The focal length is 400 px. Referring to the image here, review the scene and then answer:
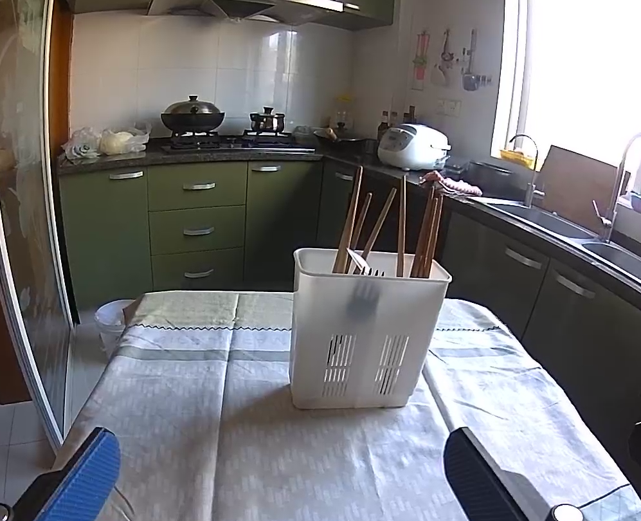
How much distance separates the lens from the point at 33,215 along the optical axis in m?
1.05

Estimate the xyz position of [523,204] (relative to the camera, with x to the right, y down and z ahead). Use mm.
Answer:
(813, -248, 1438)

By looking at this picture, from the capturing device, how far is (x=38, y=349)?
3.013 ft

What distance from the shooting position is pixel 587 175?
126.3 centimetres

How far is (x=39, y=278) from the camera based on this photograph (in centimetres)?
106.2

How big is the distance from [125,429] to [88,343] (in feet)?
4.97

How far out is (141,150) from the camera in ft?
5.80

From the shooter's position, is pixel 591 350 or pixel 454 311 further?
pixel 591 350

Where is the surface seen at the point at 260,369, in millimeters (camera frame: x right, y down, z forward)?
(-71, 128, 450)

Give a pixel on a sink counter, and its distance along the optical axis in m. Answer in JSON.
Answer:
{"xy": [605, 248], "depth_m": 1.086}

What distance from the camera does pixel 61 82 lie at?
1596mm

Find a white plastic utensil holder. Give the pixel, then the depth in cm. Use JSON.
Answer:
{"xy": [366, 338], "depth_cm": 36.6}

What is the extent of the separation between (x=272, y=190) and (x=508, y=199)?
3.611 feet

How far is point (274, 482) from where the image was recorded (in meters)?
0.30

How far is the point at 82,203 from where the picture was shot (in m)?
1.50

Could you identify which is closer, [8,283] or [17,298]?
[8,283]

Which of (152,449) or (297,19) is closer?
(152,449)

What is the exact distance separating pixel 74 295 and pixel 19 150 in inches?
37.36

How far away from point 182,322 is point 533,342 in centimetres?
95.1

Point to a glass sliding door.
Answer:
[26, 191]
